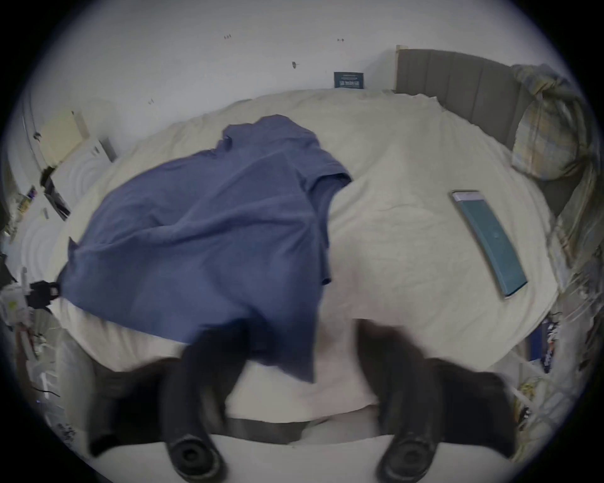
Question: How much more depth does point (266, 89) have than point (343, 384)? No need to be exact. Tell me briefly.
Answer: Depth difference is 670 millimetres.

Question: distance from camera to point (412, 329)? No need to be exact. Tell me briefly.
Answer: Roughly 117 millimetres from the viewpoint.

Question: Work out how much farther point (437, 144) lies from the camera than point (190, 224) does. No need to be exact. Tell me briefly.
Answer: About 44 millimetres.

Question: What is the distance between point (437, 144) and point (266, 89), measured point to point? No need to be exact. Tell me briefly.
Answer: About 984 millimetres apart.

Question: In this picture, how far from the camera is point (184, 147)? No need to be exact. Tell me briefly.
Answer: 382 millimetres, roughly.

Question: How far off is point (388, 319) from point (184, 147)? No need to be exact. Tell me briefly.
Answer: They're about 575 millimetres apart.

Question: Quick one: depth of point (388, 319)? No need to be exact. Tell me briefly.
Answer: Estimated at 124 millimetres.

